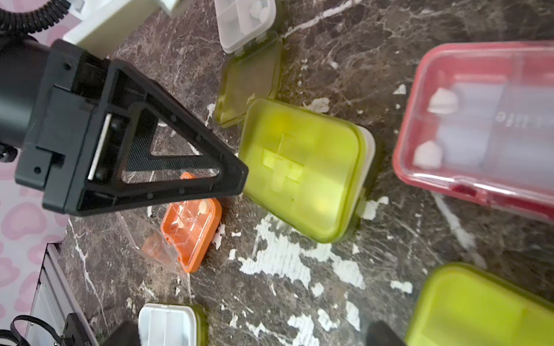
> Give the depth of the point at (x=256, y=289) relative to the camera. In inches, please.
9.8 inches
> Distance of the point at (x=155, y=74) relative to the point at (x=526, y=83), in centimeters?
39.5 centimeters
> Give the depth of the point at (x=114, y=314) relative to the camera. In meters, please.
0.393 meters
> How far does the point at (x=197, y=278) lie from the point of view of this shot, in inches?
11.7 inches
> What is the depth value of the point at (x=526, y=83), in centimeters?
14.1 centimeters
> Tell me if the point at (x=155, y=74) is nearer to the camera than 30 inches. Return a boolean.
true
